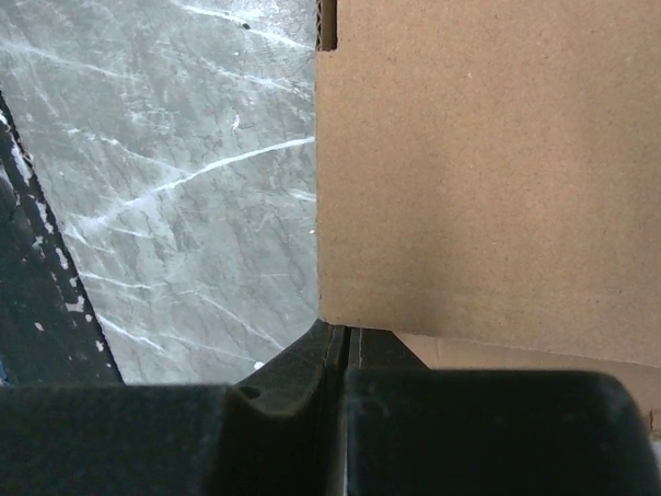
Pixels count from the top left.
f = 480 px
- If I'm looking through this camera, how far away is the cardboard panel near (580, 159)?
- 8.3 centimetres.
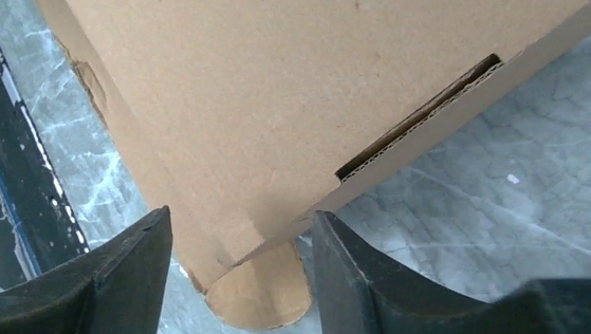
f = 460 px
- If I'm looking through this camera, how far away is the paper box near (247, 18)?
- 16.5 centimetres.
